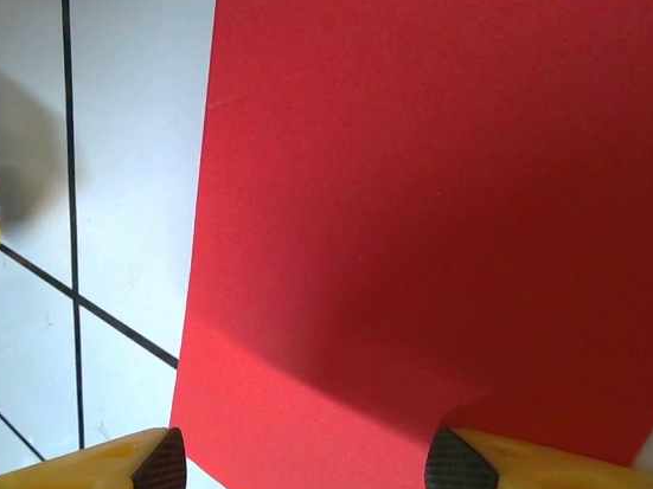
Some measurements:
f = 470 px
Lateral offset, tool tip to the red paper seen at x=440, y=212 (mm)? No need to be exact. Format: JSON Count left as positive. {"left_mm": -21}
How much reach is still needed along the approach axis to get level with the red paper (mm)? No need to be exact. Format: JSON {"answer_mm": 9}
